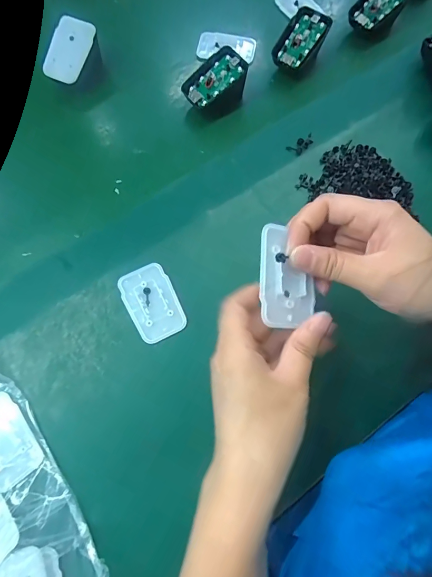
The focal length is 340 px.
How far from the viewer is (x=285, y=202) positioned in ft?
1.162

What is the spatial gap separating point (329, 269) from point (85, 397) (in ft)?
0.731

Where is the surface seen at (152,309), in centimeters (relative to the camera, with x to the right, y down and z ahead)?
(-5.8, 1.9, 31.2)

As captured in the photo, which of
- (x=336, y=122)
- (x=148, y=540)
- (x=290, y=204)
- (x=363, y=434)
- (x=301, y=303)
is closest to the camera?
(x=301, y=303)

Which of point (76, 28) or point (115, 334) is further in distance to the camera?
point (76, 28)

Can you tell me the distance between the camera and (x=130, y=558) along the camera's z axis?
0.820ft

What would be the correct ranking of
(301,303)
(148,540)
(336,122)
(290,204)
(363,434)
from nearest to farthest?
(301,303) → (148,540) → (363,434) → (290,204) → (336,122)

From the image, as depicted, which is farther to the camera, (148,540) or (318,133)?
(318,133)

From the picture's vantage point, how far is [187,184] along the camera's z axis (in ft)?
1.193

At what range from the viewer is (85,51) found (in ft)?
1.246

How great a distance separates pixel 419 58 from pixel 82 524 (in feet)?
1.927

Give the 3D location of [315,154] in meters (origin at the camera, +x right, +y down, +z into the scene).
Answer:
(0.107, -0.143, 0.368)

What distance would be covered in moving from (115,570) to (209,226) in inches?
11.54

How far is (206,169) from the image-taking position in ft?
1.197

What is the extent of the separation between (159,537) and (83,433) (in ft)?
0.324

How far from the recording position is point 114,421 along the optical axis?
0.290 m

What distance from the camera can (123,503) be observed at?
0.266 metres

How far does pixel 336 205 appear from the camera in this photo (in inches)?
8.63

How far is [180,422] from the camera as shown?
29.9 cm

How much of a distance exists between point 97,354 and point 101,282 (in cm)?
6.7

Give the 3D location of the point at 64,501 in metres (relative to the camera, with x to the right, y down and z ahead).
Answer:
(-0.116, 0.162, 0.262)

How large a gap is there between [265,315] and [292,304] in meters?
0.022

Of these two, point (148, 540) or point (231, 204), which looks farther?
point (231, 204)
